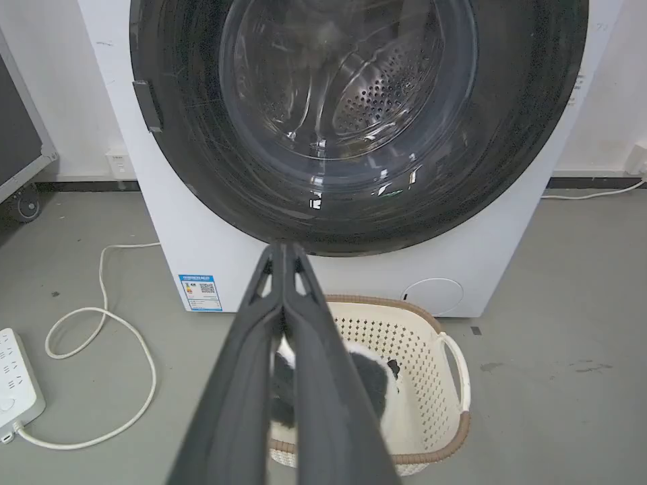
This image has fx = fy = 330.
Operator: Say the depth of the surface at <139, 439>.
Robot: 0.524 m
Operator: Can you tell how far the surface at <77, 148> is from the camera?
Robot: 1.039 m
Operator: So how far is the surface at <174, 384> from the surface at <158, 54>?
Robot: 0.549 m
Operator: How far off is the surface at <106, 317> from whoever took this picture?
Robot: 0.710 m
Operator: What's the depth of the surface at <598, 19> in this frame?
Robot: 0.360 m
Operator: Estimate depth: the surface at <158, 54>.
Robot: 0.351 m
